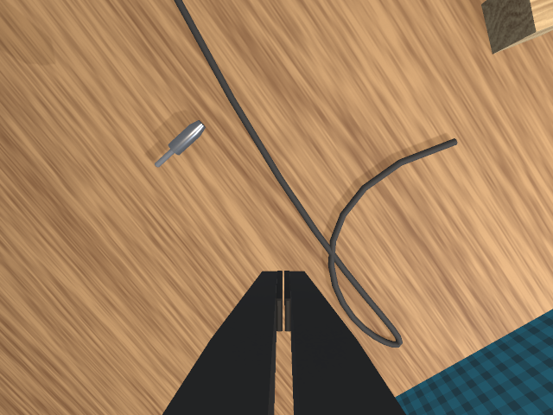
1. is it lined up with the plug at (182,141) within 4 centimeters or not
Write 1 for yes and 0 for no.
0
2. is it lined up with the spot at (222,169) within 3.6 centimeters or not
Write 1 for yes and 0 for no.
0
3. left or right for the block at (516,21)
Right.
4. How far does the spot at (149,284) sit from the gripper fingertips?
15.7 centimeters.
5. How far off are the gripper fingertips from the spot at (18,240)?
23.8 centimeters.
